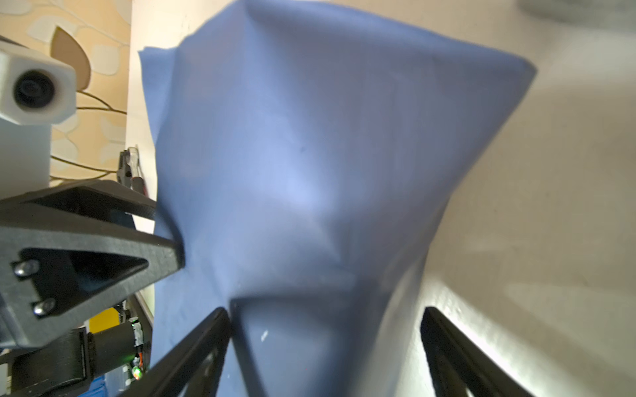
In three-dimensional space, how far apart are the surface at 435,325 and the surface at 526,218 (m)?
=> 0.059 m
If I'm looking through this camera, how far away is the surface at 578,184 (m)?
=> 0.084 m
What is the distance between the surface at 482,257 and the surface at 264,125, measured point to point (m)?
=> 0.108 m
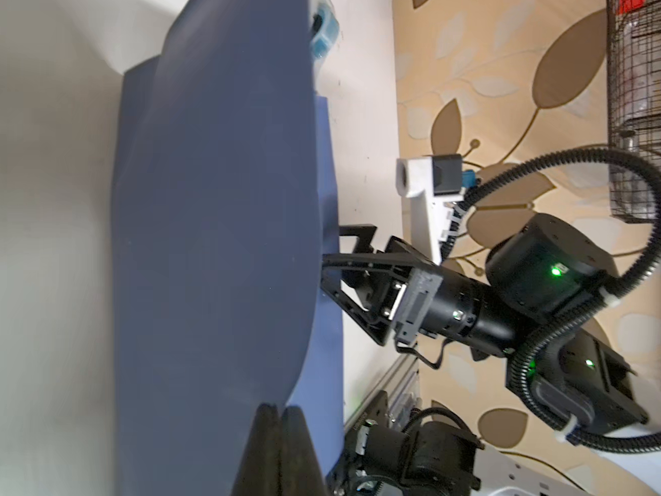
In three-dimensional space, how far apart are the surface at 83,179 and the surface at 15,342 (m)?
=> 0.089 m
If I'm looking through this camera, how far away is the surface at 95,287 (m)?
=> 0.188 m
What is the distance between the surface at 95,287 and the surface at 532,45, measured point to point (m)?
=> 0.740 m
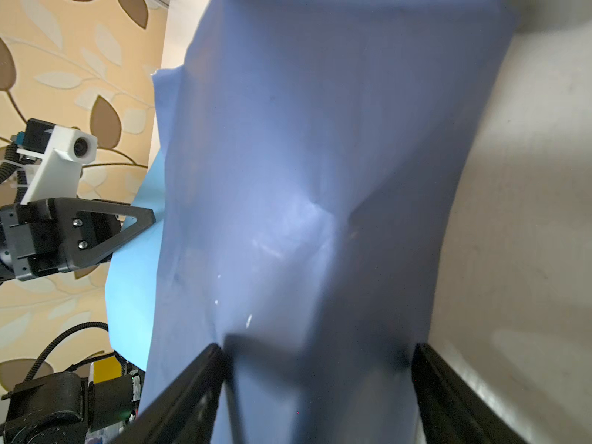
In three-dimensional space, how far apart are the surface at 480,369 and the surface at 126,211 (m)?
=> 0.315 m
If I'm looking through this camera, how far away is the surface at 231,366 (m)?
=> 0.102 m
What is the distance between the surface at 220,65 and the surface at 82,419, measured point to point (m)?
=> 0.519 m
